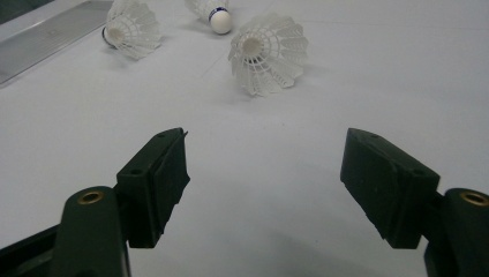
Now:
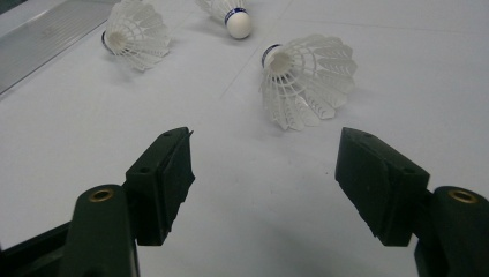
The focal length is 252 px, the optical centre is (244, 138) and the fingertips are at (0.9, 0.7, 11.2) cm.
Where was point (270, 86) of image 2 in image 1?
[242, 63]
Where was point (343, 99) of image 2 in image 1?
[300, 71]
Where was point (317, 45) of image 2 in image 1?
[278, 27]
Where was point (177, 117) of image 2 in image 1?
[164, 91]
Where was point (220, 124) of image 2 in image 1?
[200, 95]
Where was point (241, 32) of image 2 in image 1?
[223, 28]
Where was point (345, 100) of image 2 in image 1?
[302, 72]
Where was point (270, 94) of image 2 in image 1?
[241, 69]
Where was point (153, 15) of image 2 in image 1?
[148, 13]
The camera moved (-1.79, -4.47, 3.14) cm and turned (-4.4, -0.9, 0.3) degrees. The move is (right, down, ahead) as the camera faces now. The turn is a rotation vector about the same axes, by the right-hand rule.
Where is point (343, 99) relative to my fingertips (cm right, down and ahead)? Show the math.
In image 1: (300, 71)
Lens distortion: small
Corrected for the turn = (300, 71) rotated by (4.4, 0.9, -0.3) degrees = (305, 49)
Parallax in y = 49 − 99 = -50 px
Pixels from centre = 49 − 138 = -89 px
Depth = (focal length × move down − pixels from centre × move ahead) / parallax = (252 × (-4.47) − (-89) × 3.14) / (-50) = (-1126.44 − (-279.46)) / (-50) = -846.98 / (-50) = 16.9 cm
Right of the camera = (x − centre x) × depth / focal length = (343 − 244) × 16.9 / 252 = 6.6 cm
Down from the camera = (y − centre y) × depth / focal length = (99 − 138) × 16.9 / 252 = -2.6 cm
Offset = (right, down, depth) − fingertips = (6.6, -2.6, 16.9) − (0.9, 0.7, 11.2) = (5.7, -3.3, 5.7) cm
Between the fingers? no
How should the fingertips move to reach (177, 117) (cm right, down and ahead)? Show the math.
In image 1: (164, 91)
Lens distortion: small
Corrected for the turn = (164, 91) rotated by (4.4, 0.9, -0.3) degrees = (167, 71)
Parallax in y = 71 − 117 = -46 px
Pixels from centre = 71 − 138 = -67 px
Depth = (focal length × move down − pixels from centre × move ahead) / parallax = (252 × (-4.47) − (-67) × 3.14) / (-46) = (-1126.44 − (-210.38)) / (-46) = -916.06 / (-46) = 19.9 cm
Right of the camera = (x − centre x) × depth / focal length = (177 − 244) × 19.9 / 252 = -5.3 cm
Down from the camera = (y − centre y) × depth / focal length = (117 − 138) × 19.9 / 252 = -1.7 cm
Offset = (right, down, depth) − fingertips = (-5.3, -1.7, 19.9) − (0.9, 0.7, 11.2) = (-6.2, -2.4, 8.7) cm
Between the fingers? no
